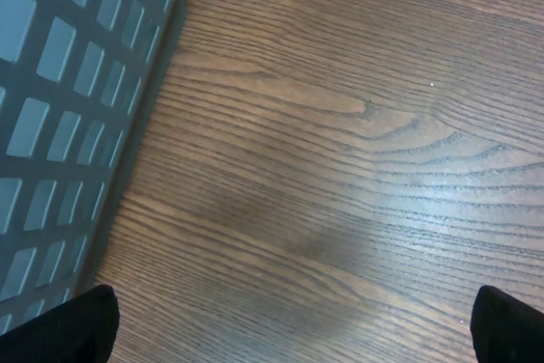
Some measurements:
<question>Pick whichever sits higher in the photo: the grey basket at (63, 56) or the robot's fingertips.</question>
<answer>The grey basket at (63, 56)</answer>
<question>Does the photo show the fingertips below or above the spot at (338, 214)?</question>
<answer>Below</answer>
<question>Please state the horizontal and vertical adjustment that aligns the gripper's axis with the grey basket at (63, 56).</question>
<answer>10.2 cm to the left / 5.8 cm up</answer>
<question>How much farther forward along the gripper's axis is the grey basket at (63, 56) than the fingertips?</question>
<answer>Roughly 9.1 cm</answer>
